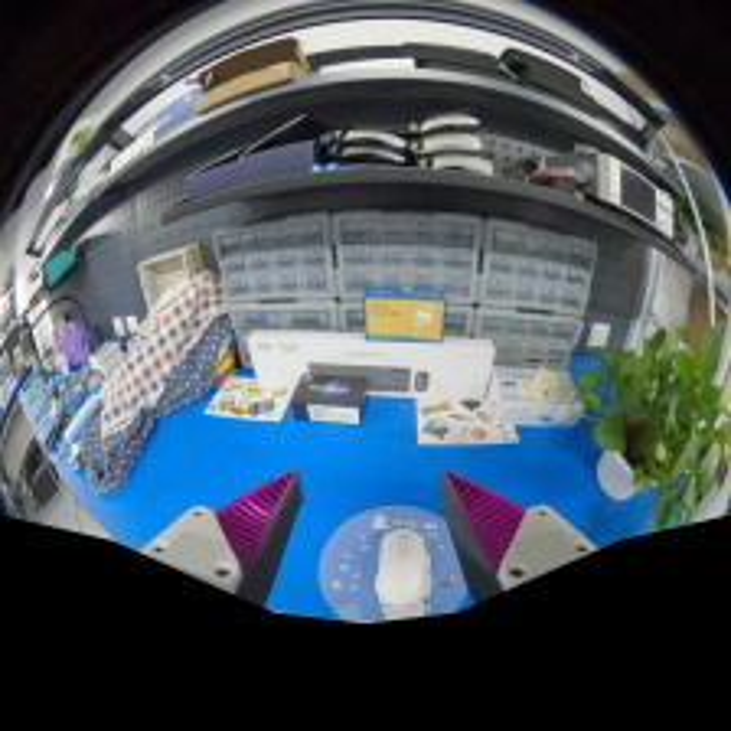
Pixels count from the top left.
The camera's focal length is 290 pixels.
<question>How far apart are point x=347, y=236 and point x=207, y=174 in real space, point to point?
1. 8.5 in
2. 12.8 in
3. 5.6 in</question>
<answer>2</answer>
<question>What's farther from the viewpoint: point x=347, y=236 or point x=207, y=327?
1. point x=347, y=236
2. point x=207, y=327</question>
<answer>2</answer>
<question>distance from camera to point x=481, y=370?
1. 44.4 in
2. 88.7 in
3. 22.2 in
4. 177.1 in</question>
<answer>3</answer>
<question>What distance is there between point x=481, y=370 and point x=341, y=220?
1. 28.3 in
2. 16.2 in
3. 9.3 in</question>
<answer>2</answer>
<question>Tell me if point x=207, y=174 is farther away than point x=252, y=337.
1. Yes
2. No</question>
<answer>2</answer>
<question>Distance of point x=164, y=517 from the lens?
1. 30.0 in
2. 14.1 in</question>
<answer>2</answer>
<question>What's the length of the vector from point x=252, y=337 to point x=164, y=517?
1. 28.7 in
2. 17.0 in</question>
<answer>2</answer>
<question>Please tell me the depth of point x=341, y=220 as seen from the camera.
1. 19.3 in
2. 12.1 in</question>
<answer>1</answer>
